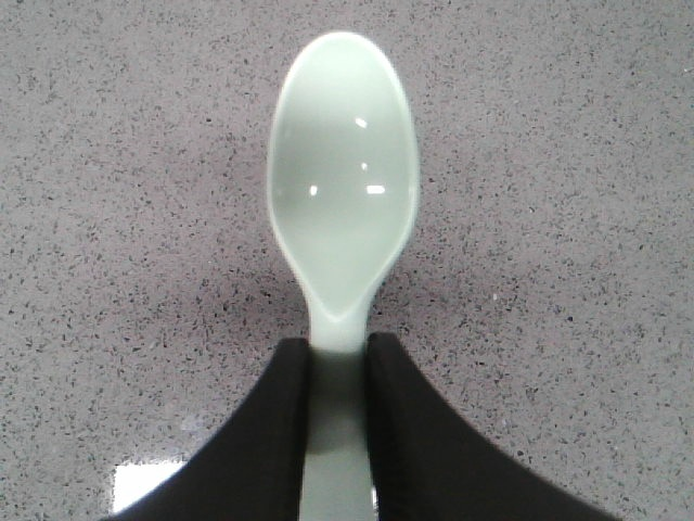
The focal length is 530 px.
Roughly how far is pixel column 554, row 188 from pixel column 580, row 37 in the actual scene?
about 11.3cm
Can you tell how far pixel column 641, row 386 is from the camera?
about 32.4cm
How much distance separates the camera from pixel column 467, row 164?
about 34.7cm
